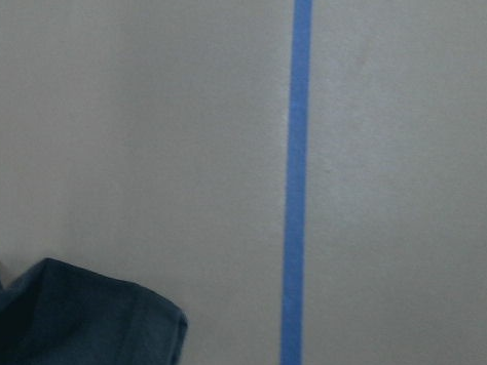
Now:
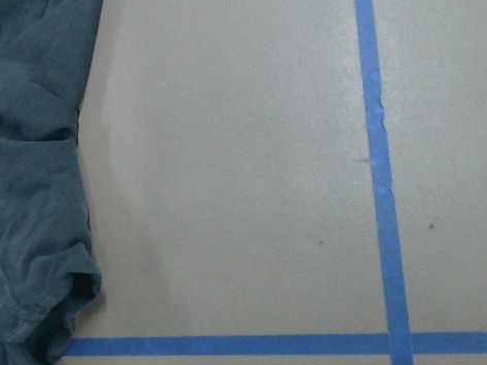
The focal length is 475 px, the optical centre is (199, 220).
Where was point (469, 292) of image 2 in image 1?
out of view
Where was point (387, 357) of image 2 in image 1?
out of view
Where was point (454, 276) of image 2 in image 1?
out of view
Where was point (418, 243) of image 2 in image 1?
out of view
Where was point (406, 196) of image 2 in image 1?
out of view
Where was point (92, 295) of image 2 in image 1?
out of view
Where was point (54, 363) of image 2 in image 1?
out of view
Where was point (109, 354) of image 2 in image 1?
out of view
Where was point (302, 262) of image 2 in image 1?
out of view
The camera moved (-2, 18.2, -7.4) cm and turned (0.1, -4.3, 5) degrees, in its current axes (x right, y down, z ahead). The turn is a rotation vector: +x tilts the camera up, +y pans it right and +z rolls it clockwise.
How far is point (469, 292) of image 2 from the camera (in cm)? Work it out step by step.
Same point in image 1: out of view, so can't triangulate
Estimated depth ≈ 22.6 cm
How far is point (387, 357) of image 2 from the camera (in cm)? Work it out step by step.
Same point in image 1: out of view, so can't triangulate
Estimated depth ≈ 22.7 cm
